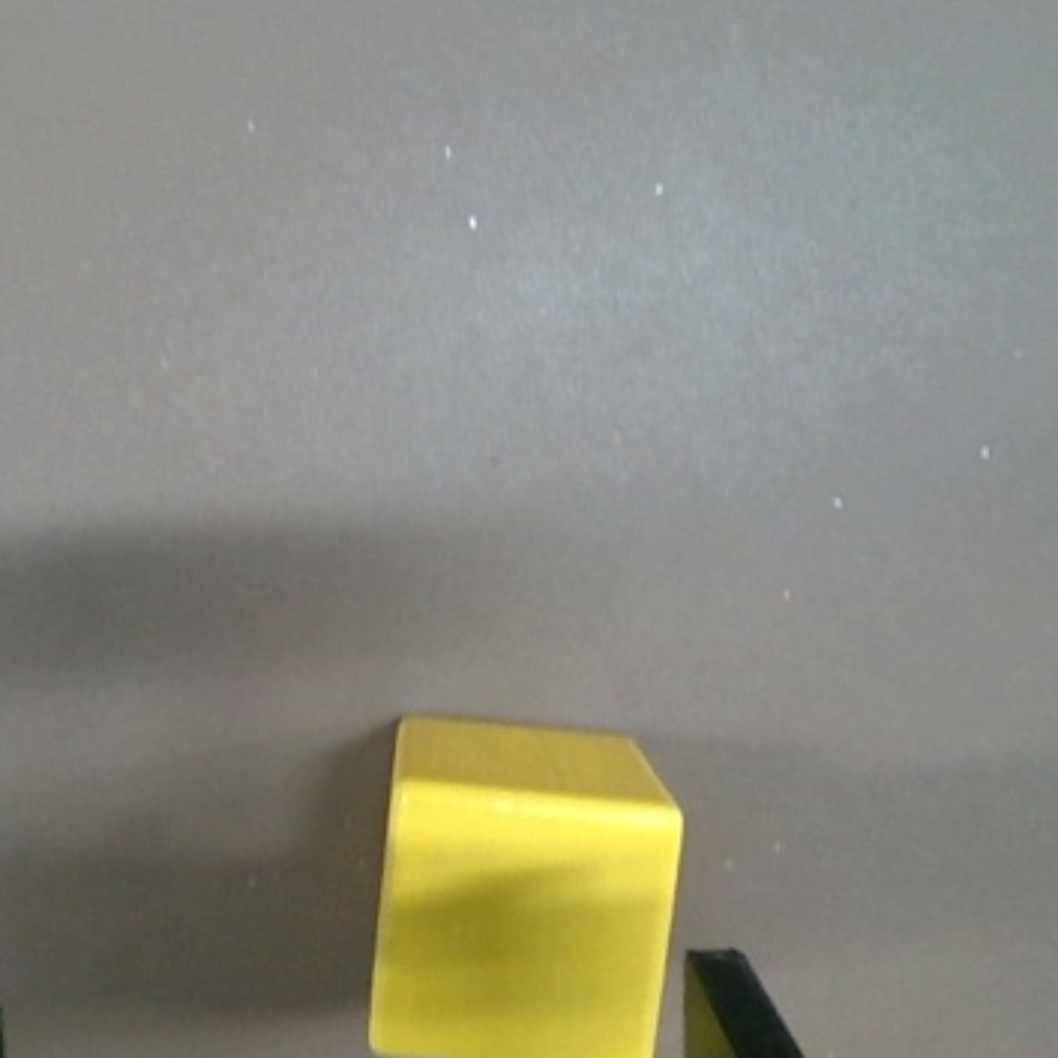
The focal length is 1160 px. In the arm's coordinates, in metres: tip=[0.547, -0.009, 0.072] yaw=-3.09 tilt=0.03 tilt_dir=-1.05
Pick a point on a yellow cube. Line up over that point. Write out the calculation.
Yellow cube: pixel (529, 885)
Spot straight below the gripper: (370, 819)
Offset right in the picture ≈ 0.028 m
Offset up in the picture ≈ 0.003 m
Picture right, in the arm's axes = (cos(yaw), sin(yaw)) = (cos(-3.09), sin(-3.09)) = (-0.999, -0.052)
Picture up, in the arm's axes = (-sin(yaw), cos(yaw)) = (0.052, -0.999)
Move = offset right × picture right + offset up × picture up = 0.028 × (-0.999, -0.052) + 0.003 × (0.052, -0.999) = (-0.028, -0.004) m
New position = tip + move = (0.547, -0.009) + (-0.028, -0.004) = (0.519, -0.013) m
Length of the move = √((-0.028)² + (-0.004)²) = 0.028 m
Lined up before moving (within 0.02 m)? 0.028 ≥ 0.02, so no
